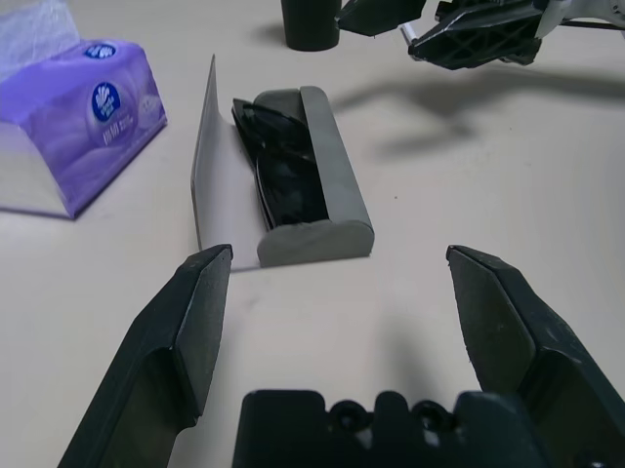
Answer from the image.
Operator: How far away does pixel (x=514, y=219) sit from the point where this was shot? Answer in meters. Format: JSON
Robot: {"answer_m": 0.213}
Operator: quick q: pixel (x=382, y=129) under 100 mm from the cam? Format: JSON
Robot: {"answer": false}
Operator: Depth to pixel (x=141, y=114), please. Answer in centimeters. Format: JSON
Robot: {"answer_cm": 27.1}
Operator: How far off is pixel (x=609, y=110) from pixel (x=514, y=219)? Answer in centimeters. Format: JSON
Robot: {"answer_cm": 17.0}
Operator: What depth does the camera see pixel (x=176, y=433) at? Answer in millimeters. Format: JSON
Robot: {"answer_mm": 84}
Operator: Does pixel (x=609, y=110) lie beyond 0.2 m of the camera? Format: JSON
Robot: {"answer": true}
